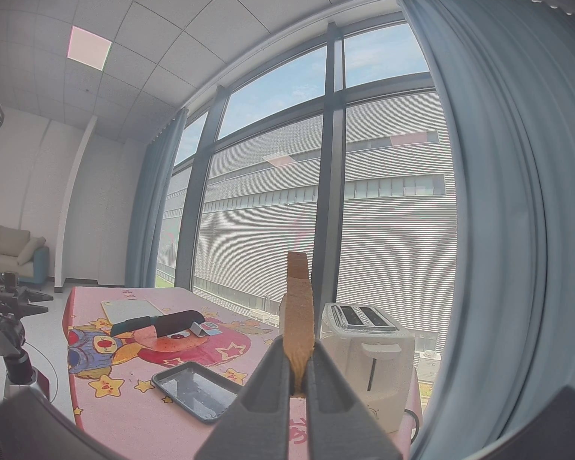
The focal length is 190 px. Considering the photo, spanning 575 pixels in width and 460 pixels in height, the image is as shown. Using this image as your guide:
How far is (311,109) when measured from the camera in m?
1.152

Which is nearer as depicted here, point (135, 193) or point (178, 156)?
point (178, 156)

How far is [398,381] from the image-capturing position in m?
0.195

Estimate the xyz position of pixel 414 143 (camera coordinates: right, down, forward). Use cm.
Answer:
(61.5, -43.1, 79.5)

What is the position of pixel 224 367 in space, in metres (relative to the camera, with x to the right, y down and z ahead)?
(-0.140, 0.296, 0.356)

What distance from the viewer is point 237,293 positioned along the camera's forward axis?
1352 millimetres

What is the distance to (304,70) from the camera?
136.5cm

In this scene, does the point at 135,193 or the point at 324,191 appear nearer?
the point at 324,191

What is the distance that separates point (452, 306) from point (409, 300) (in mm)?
257

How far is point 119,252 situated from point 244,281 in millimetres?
3211

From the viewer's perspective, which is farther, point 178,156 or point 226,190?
point 178,156

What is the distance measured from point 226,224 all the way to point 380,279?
1216 mm

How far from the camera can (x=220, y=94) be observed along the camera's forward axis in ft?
6.552

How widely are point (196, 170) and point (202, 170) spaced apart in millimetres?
69

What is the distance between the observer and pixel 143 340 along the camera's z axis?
0.387m

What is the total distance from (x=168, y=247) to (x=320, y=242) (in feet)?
6.616

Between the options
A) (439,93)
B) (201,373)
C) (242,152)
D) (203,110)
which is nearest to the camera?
(201,373)

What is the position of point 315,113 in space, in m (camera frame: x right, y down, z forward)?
(0.175, -0.772, 1.165)

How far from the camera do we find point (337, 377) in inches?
2.33

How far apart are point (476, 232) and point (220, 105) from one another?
2.552 metres

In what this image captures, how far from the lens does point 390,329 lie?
0.246 meters

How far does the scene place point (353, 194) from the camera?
956 millimetres

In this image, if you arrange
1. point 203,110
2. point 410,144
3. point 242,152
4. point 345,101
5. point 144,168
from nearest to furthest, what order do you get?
point 410,144 < point 345,101 < point 242,152 < point 203,110 < point 144,168
